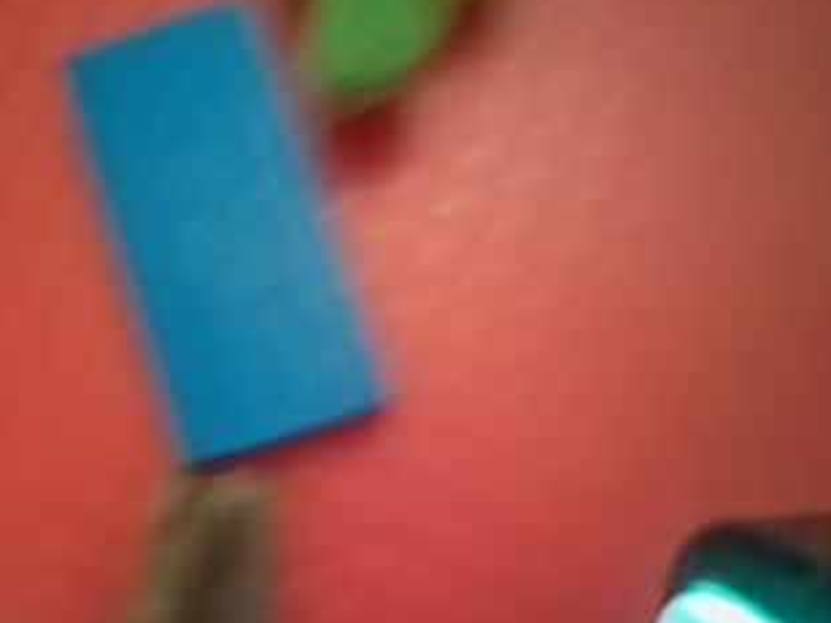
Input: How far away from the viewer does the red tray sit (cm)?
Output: 13.4 cm
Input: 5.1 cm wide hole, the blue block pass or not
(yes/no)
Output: yes
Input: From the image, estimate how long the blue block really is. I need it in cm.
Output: 6.1 cm
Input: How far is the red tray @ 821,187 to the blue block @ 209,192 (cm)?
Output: 9.3 cm
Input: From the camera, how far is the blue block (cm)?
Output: 12.3 cm
